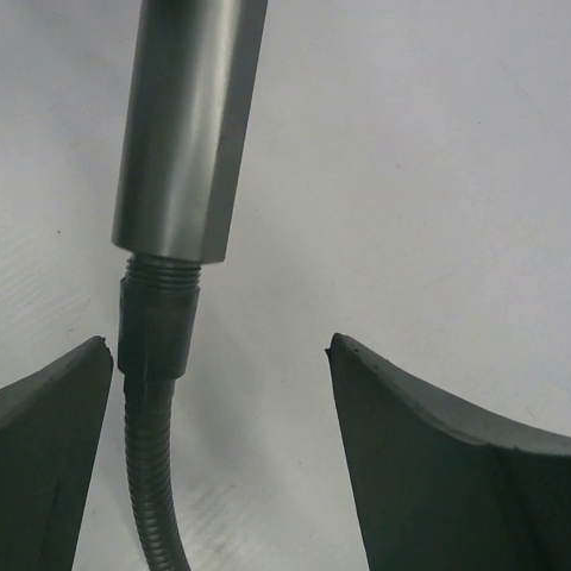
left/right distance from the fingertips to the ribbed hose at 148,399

2.0 cm to the left.

